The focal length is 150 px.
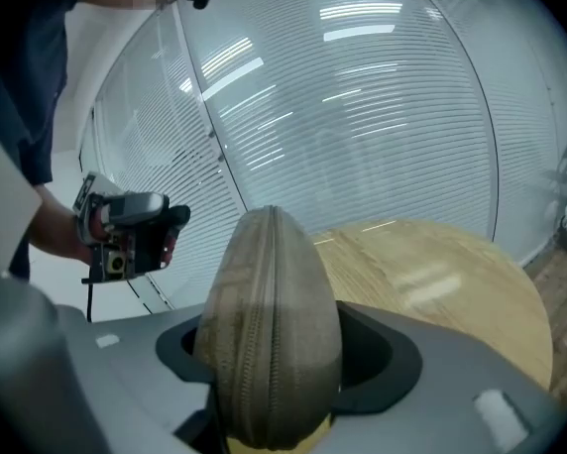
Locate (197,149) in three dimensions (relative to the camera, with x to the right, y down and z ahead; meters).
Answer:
(-0.346, -0.315, 0.519)

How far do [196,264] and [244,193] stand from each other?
481 millimetres

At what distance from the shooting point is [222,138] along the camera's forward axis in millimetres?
487

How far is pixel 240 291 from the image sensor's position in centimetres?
7.1

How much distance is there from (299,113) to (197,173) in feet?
1.50

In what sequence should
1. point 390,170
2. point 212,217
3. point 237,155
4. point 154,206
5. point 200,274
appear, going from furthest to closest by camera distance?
1. point 200,274
2. point 212,217
3. point 237,155
4. point 390,170
5. point 154,206

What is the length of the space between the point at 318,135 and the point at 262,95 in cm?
23.9

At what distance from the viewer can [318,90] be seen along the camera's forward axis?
0.37 m

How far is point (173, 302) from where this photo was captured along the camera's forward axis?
93.3 centimetres

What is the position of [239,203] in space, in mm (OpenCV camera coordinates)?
(-170, -90, 561)

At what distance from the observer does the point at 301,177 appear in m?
0.48

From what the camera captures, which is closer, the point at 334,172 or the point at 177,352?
the point at 177,352

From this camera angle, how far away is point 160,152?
56.3 cm

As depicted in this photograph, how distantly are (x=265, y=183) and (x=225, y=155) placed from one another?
190 mm

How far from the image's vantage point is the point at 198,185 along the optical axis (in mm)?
574

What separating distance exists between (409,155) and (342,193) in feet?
0.88

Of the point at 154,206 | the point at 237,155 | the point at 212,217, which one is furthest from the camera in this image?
the point at 212,217

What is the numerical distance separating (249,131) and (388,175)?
490 millimetres

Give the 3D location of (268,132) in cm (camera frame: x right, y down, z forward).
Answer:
(-5.2, -31.7, 45.3)

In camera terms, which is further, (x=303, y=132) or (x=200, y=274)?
(x=200, y=274)

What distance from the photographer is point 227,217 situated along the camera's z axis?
1.944 ft

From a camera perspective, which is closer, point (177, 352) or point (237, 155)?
point (177, 352)

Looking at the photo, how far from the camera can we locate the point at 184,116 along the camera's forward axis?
0.48m
